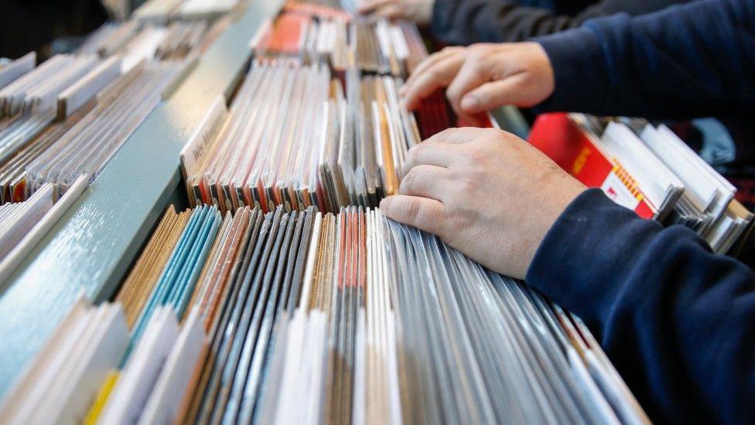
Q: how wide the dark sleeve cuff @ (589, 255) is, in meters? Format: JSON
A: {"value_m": 0.094}
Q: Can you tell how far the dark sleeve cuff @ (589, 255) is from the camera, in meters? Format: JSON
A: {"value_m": 0.422}
